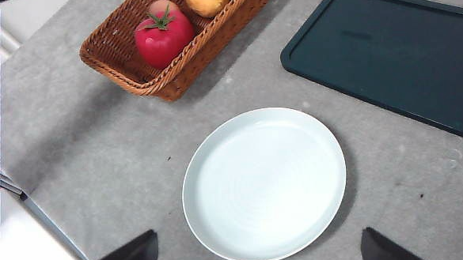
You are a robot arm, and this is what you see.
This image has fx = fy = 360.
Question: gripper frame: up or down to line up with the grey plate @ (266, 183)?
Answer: You'd move down.

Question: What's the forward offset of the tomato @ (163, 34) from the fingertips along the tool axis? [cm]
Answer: Estimated 39.8 cm.

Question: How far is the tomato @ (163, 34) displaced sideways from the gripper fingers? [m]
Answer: Close to 0.128 m left.

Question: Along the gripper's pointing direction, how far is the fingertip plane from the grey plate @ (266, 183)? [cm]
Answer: 25.5 cm.

